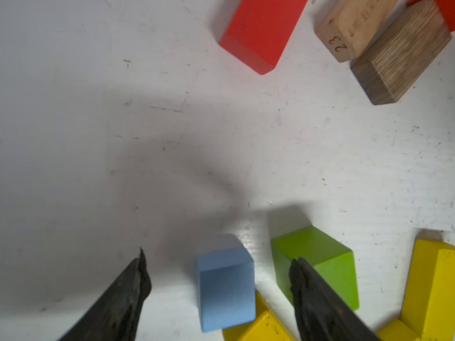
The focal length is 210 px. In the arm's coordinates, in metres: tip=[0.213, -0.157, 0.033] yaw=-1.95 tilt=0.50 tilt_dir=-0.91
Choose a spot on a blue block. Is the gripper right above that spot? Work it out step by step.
Blue block: at (225, 268)
Spot straight below the gripper: (205, 242)
Gap right in the image ~ 0.007 m
Gap up in the image ~ -0.006 m
Image right, in the arm's axes = (cos(yaw), sin(yaw)) = (cos(-1.95), sin(-1.95)) = (-0.370, -0.929)
Image up, in the arm's axes = (-sin(yaw), cos(yaw)) = (0.929, -0.370)
Move = gap right * image right + gap up * image up = 0.007 * (-0.370, -0.929) + (-0.006) * (0.929, -0.370) = (-0.008, -0.004) m
Target = tip + move = (0.213, -0.157) + (-0.008, -0.004) = (0.205, -0.161) m
Length of the move = sqrt((-0.008)**2 + (-0.004)**2) = 0.009 m
Lined up (within 0.02 m)? 0.009 < 0.02, so yes
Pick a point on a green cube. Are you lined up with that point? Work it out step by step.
Green cube: at (305, 243)
Spot straight below the gripper: (205, 242)
Gap right in the image ~ 0.053 m
Gap up in the image ~ 0.000 m
Image right, in the arm's axes = (cos(yaw), sin(yaw)) = (cos(-1.95), sin(-1.95)) = (-0.370, -0.929)
Image up, in the arm's axes = (-sin(yaw), cos(yaw)) = (0.929, -0.370)
Move = gap right * image right + gap up * image up = 0.053 * (-0.370, -0.929) + 0.000 * (0.929, -0.370) = (-0.020, -0.049) m
Target = tip + move = (0.213, -0.157) + (-0.020, -0.049) = (0.193, -0.206) m
Length of the move = sqrt((-0.020)**2 + (-0.049)**2) = 0.053 m
Lined up (within 0.02 m)? 0.053 >= 0.02, so no
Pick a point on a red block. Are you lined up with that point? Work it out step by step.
Red block: at (255, 38)
Spot straight below the gripper: (205, 242)
Gap right in the image ~ 0.020 m
Gap up in the image ~ 0.098 m
Image right, in the arm's axes = (cos(yaw), sin(yaw)) = (cos(-1.95), sin(-1.95)) = (-0.370, -0.929)
Image up, in the arm's axes = (-sin(yaw), cos(yaw)) = (0.929, -0.370)
Move = gap right * image right + gap up * image up = 0.020 * (-0.370, -0.929) + 0.098 * (0.929, -0.370) = (0.084, -0.055) m
Target = tip + move = (0.213, -0.157) + (0.084, -0.055) = (0.297, -0.212) m
Length of the move = sqrt(0.084**2 + (-0.055)**2) = 0.100 m
Lined up (within 0.02 m)? 0.100 >= 0.02, so no
